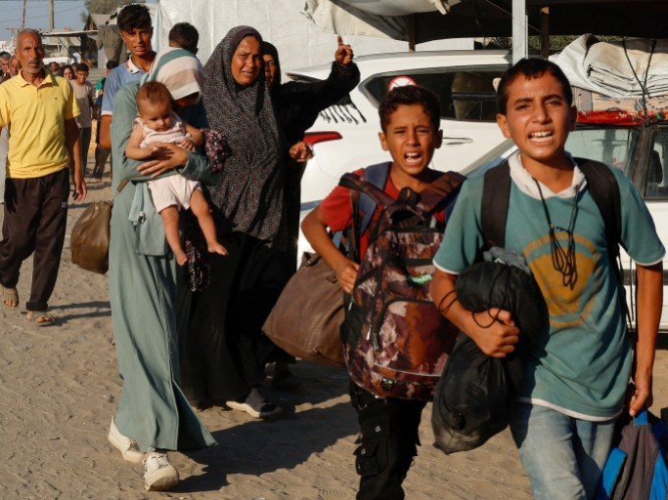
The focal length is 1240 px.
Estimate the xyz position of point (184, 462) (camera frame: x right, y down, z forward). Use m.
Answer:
(-0.66, 0.94, 5.48)

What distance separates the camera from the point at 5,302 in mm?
9347

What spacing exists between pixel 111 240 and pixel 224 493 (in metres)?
1.16

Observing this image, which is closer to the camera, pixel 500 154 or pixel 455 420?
pixel 455 420

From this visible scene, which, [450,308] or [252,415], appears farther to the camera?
[252,415]

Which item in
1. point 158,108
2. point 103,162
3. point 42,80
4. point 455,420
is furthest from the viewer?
point 103,162

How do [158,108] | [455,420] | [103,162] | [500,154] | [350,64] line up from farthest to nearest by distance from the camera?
[103,162], [500,154], [350,64], [158,108], [455,420]

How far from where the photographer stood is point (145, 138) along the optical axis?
195 inches

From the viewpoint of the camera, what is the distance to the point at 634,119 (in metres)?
7.30

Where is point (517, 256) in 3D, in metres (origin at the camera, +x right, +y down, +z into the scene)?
(0.45, 0.02, 3.05)

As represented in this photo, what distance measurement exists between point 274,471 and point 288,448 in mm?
376

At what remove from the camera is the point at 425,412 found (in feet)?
21.4

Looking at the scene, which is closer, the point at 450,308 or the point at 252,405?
the point at 450,308

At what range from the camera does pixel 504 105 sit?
3234 mm

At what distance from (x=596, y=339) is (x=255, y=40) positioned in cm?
329

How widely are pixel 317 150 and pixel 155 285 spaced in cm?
324

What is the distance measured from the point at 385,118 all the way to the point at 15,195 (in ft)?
18.2

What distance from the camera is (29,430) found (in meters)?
6.08

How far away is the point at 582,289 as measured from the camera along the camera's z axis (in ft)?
10.0

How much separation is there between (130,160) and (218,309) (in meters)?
1.39

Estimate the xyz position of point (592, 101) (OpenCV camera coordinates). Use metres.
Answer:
(1.54, -0.89, 7.38)

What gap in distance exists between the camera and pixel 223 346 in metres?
6.23

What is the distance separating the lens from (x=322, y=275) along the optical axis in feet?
13.5
